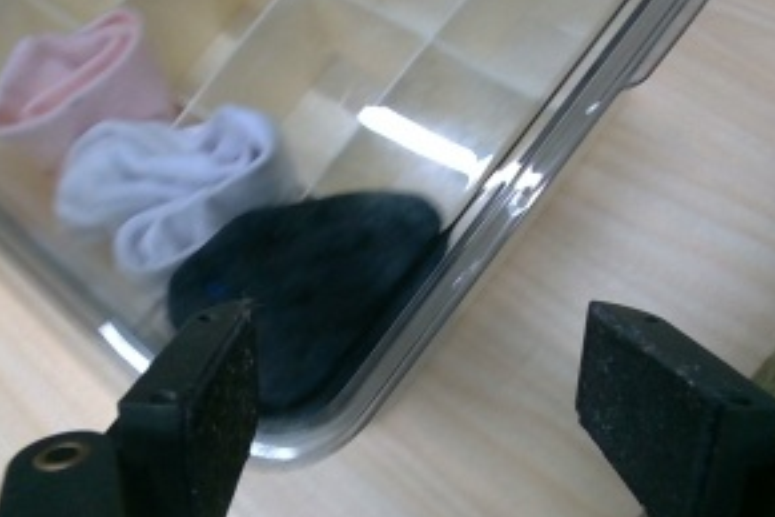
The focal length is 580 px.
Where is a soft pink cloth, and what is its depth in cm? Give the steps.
Position in the image: (81, 78)
Endpoints: (45, 36), (84, 132)
Apparent span = sqrt((84 - 45)**2 + (132 - 36)**2) = 104 px
True span ~ 3.4 cm
Depth = focal length * true span / apparent span = 580 * 3.4 / 104 = 19.0 cm
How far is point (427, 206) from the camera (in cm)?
14.5
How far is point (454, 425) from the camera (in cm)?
20.7
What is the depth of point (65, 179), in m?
0.186
